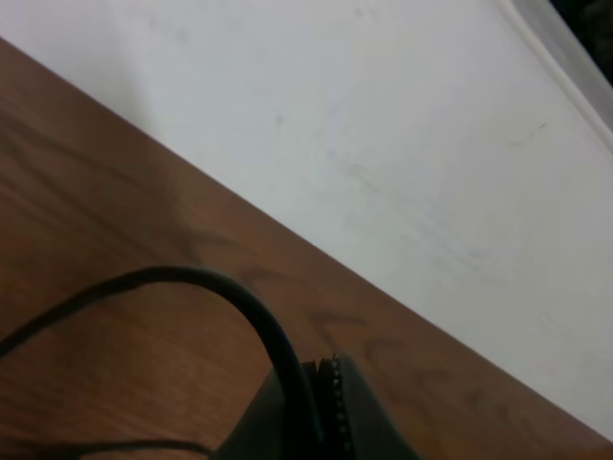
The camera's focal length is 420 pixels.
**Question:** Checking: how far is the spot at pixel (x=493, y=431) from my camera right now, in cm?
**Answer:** That's 67.6 centimeters.

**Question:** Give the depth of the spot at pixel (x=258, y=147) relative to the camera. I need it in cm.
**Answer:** Approximately 48.0 centimeters.

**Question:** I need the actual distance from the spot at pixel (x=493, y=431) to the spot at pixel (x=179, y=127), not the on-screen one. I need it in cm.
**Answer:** roughly 67.2 centimeters

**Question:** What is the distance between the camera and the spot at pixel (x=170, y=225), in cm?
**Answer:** The spot at pixel (x=170, y=225) sits about 46.6 centimeters away.

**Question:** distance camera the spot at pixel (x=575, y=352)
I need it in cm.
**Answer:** Roughly 68.0 centimeters.

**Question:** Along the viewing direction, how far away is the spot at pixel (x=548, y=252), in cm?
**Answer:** Around 51.5 centimeters.

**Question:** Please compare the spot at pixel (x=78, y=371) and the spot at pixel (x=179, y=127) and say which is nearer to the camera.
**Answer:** Closer: the spot at pixel (x=78, y=371)

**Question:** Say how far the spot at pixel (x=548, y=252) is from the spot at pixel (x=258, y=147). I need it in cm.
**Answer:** Around 38.3 centimeters, point to point.

